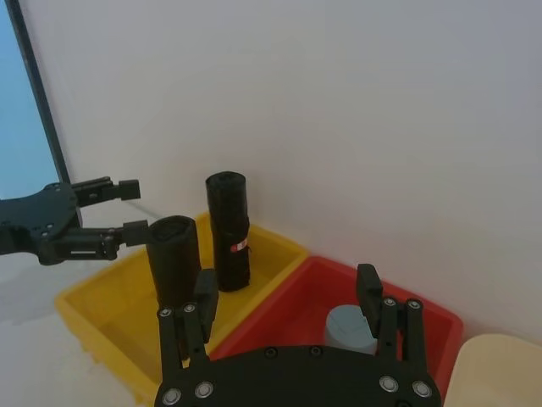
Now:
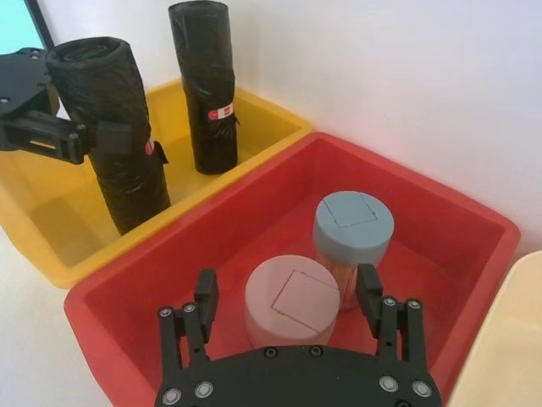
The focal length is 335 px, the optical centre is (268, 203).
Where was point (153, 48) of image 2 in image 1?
[171, 189]
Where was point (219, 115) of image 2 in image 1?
[238, 248]
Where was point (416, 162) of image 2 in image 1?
[386, 276]
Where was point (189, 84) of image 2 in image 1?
[217, 229]
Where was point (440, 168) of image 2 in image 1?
[403, 280]
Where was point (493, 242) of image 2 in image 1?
[447, 332]
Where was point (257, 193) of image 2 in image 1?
[277, 309]
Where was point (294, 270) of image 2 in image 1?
hidden
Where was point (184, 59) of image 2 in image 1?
[215, 215]
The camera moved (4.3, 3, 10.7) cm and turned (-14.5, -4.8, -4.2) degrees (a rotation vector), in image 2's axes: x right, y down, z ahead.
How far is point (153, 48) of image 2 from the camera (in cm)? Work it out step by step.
In image 1: (171, 189)
Lens distortion: small
Without the rotation = (171, 189) rotated by (14.5, 4.8, 4.2) degrees = (202, 96)
Disparity in x = 202 - 153 = 49 px
Pixels from centre = 202 - 268 = -66 px
Depth = (focal length * move right - pixels from centre * move ahead) / disparity = (335 * 4.3 - (-66) * 10.7) / 49 = (1440.5 - (-706.2)) / 49 = 2146.7 / 49 = 43.8 cm
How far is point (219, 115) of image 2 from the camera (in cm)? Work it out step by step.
In image 1: (238, 248)
Lens distortion: small
Without the rotation = (238, 248) rotated by (14.5, 4.8, 4.2) degrees = (266, 161)
Disparity in x = 266 - 219 = 47 px
Pixels from centre = 266 - 268 = -2 px
Depth = (focal length * move right - pixels from centre * move ahead) / disparity = (335 * 4.3 - (-2) * 10.7) / 47 = (1440.5 - (-21.4)) / 47 = 1461.9 / 47 = 31.1 cm
